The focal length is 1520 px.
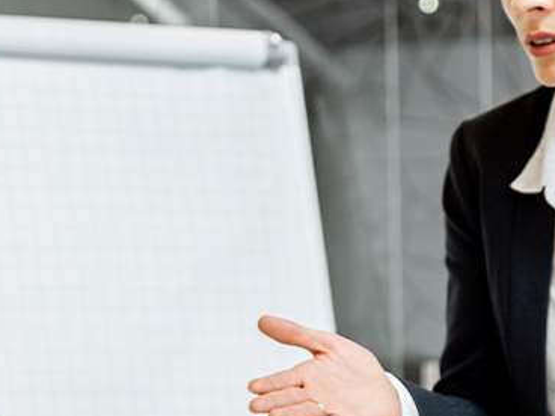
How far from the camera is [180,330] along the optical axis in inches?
85.7

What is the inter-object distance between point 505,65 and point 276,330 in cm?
191

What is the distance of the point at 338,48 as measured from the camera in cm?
343

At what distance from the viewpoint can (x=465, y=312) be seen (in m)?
1.86

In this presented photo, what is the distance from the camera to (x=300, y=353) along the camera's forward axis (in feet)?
7.45

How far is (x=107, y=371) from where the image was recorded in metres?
2.12

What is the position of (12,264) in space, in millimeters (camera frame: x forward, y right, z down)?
(2090, -362, 78)

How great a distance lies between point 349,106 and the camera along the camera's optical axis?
11.2ft

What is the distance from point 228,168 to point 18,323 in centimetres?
40

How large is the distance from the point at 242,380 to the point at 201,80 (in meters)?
0.46

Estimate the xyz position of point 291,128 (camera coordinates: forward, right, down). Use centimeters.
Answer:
(231, 2, -12)

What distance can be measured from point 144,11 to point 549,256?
1.65 meters

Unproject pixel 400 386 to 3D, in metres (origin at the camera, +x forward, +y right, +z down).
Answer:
(1.70, 0.14, 0.20)

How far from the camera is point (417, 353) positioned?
3.37 m

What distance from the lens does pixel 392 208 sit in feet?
11.1

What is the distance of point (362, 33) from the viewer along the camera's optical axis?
3428 mm
